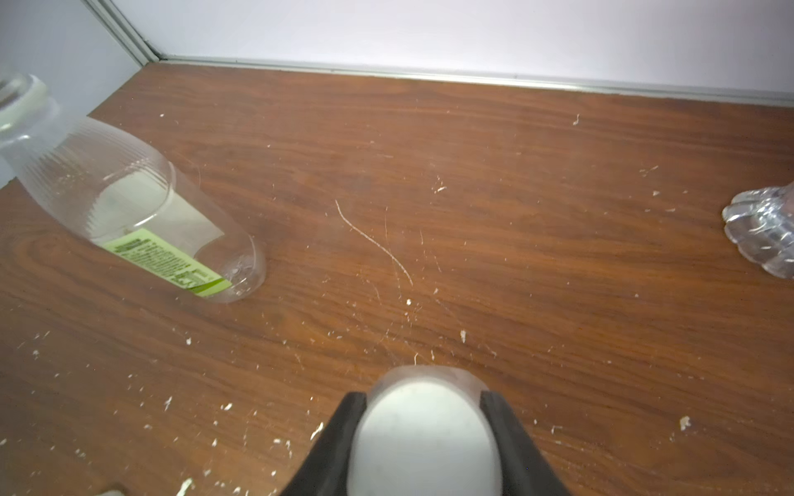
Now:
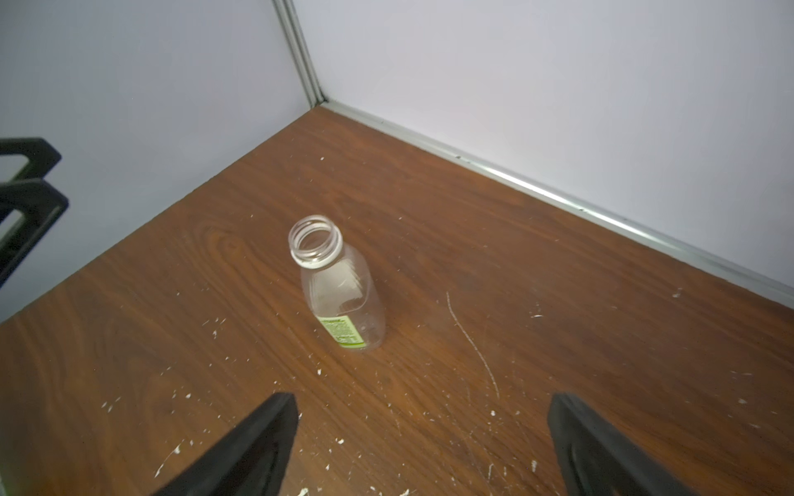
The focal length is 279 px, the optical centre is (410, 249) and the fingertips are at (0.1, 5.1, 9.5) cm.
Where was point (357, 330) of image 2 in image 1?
[194, 259]
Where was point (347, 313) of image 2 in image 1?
[143, 224]
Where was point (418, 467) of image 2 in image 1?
[330, 394]
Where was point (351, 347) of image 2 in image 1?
[217, 293]
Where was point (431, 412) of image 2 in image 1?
[337, 329]
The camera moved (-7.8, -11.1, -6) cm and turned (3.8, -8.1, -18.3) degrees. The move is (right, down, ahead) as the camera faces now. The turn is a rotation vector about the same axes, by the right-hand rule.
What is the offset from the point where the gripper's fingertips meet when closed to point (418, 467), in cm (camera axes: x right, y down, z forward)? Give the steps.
In image 1: (330, 394)
Lens distortion: small
With the camera's turn undone = (330, 394) rotated by (-3.8, 8.1, 18.3) degrees = (325, 385)
Disparity in x = 325 − 418 = -93 px
Pixels from centre = 325 − 410 = -85 px
Depth = (focal length × move right − pixels from centre × move ahead) ÷ disparity = (279 × (-7.8) − (-85) × (-6)) ÷ (-93) = (-2176.2 − 510) ÷ (-93) = -2686.2 ÷ (-93) = 28.9 cm
Right of the camera ≈ 0.8 cm
Down from the camera ≈ 21.2 cm
From the fingertips = (right, down, depth) − fingertips = (0.8, 21.2, 28.9) − (0.1, 5.1, 9.5) = (0.7, 16.1, 19.4) cm
Would the fingertips close on that exact spot? no
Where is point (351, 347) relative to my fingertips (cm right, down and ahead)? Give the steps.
In image 1: (217, 293)
Lens distortion: small
With the camera's turn undone = (217, 293) rotated by (-3.8, 8.1, 18.3) degrees = (263, 255)
Disparity in y = 255 − 347 = -92 px
Pixels from centre = 255 − 249 = 6 px
Depth = (focal length × move down − pixels from centre × move ahead) ÷ disparity = (279 × (-11.1) − 6 × (-6)) ÷ (-92) = (-3096.9 − (-36)) ÷ (-92) = -3060.9 ÷ (-92) = 33.3 cm
Right of the camera ≈ -7.1 cm
Down from the camera ≈ 11.0 cm
From the fingertips = (right, down, depth) − fingertips = (-7.1, 11.0, 33.3) − (0.1, 5.1, 9.5) = (-7.2, 5.9, 23.8) cm
Would the fingertips close on that exact spot? no
